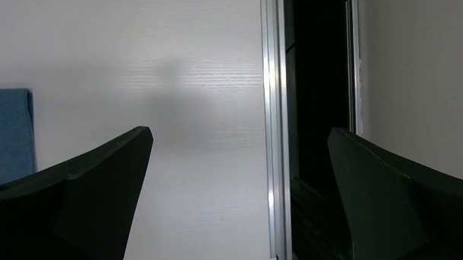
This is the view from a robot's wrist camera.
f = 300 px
1. In this image, is the metal rail @ (x=269, y=95) less than 20cm from the tips of the fingers?
No.
